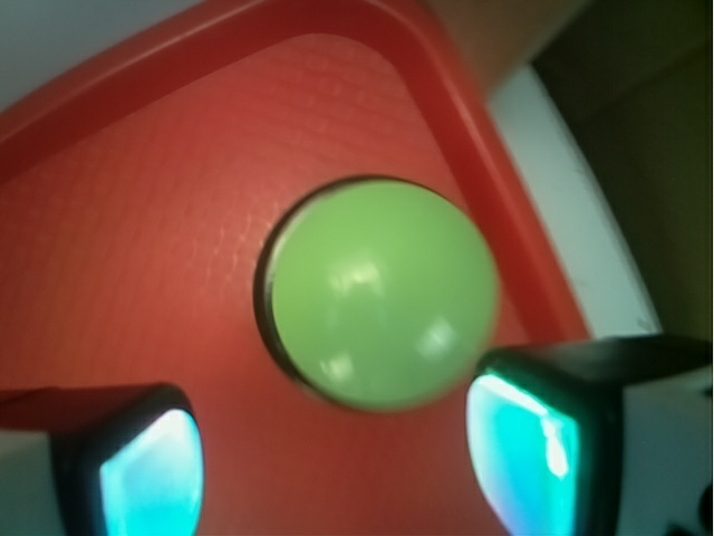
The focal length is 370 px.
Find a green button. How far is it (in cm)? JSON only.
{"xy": [379, 292], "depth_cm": 11.2}
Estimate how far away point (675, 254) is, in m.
0.152
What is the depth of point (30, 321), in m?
0.134
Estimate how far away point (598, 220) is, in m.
0.162
